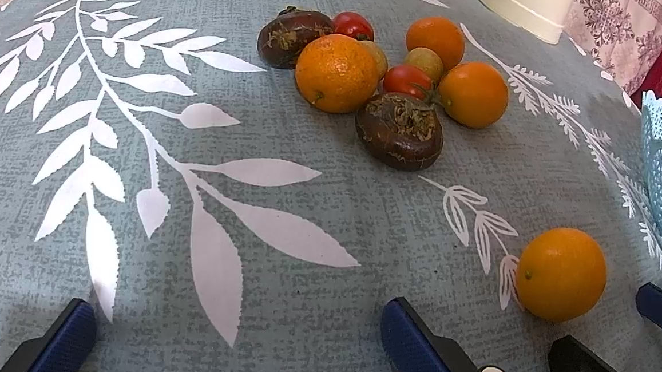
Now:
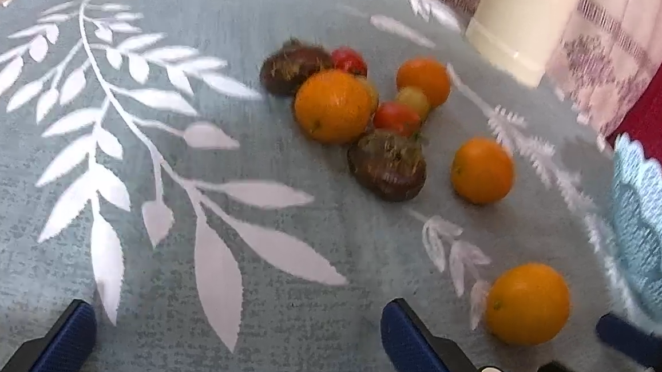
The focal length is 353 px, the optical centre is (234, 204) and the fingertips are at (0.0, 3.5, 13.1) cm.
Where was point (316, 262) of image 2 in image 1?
[323, 243]
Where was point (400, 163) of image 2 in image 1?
[413, 129]
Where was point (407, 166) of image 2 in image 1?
[421, 132]
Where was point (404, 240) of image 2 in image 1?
[422, 213]
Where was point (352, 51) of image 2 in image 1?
[356, 16]
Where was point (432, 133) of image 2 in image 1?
[446, 95]
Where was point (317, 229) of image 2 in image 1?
[324, 207]
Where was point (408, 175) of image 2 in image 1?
[423, 141]
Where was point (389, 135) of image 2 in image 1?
[399, 99]
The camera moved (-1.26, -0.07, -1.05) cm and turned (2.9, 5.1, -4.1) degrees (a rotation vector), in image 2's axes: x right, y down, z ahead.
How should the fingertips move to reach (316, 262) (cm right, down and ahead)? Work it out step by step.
In image 1: (323, 243)
Lens distortion: small
With the camera's turn undone = (323, 243) rotated by (-2.9, -5.1, 4.1) degrees = (287, 265)
Shift in x = 287 − 316 = -29 px
Pixels from centre = 287 − 234 = 53 px
Depth = (focal length × move right − pixels from centre × move ahead) ÷ shift = (353 × (-1.26) − 53 × (-1.05)) ÷ (-29) = (-444.78 − (-55.65)) ÷ (-29) = -389.13 ÷ (-29) = 13.4 cm
Right of the camera = (x − centre x) × depth ÷ focal length = (316 − 234) × 13.4 ÷ 353 = 3.1 cm
Down from the camera = (y − centre y) × depth ÷ focal length = (262 − 204) × 13.4 ÷ 353 = 2.2 cm
From the fingertips = (right, down, depth) − fingertips = (3.1, 2.2, 13.4) − (0.0, 3.5, 13.1) = (3.1, -1.3, 0.3) cm
Is that point where the fingertips would close? maybe
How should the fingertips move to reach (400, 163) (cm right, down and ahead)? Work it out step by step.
In image 1: (413, 129)
Lens distortion: too large to triangulate
Depth ≈ 15.2 cm
Right of the camera ≈ 7.8 cm
Down from the camera ≈ -1.9 cm
From the fingertips = (right, down, depth) − fingertips = (7.8, -1.9, 15.2) − (0.0, 3.5, 13.1) = (7.8, -5.4, 2.1) cm
Is that point where the fingertips would close? no
